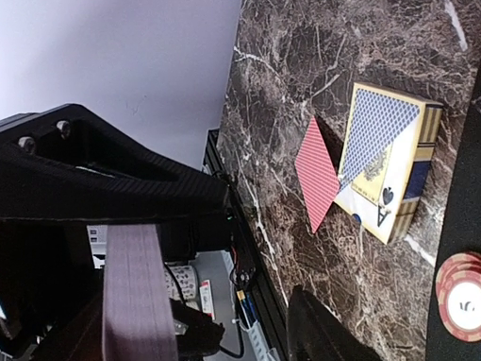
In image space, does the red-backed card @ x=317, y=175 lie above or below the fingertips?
Above
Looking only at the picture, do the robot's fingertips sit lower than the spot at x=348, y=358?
No
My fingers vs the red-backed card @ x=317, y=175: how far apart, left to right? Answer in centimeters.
Right 9.7 cm
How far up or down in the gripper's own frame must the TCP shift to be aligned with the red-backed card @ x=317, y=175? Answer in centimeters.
Down 5.3 cm
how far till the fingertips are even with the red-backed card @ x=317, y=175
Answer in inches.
6.6 in
